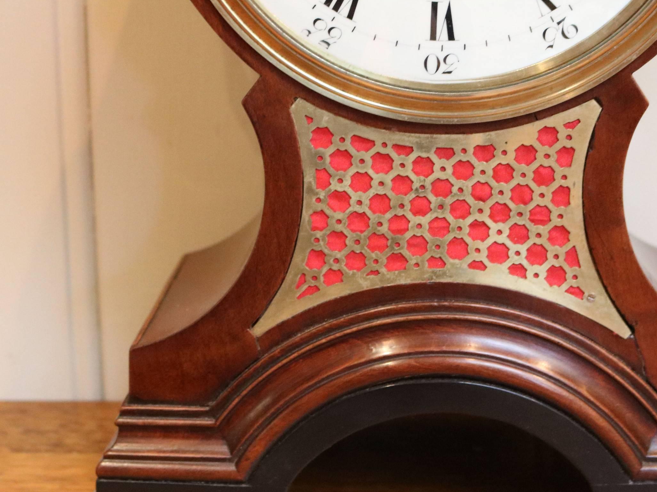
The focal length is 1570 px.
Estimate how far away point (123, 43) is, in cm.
76.0
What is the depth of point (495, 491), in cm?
68.4
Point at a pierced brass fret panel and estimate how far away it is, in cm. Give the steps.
Pixel: (442, 212)
Opposite edges: (304, 210), (580, 212)
Size in the image = √((580 − 304)² + (212 − 210)²) = 276 px
Actual size ≈ 10.8 cm
Distance = focal length × actual size ÷ size in the image = 1570 × 10.8 ÷ 276 = 61.4 cm
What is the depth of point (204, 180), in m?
0.777
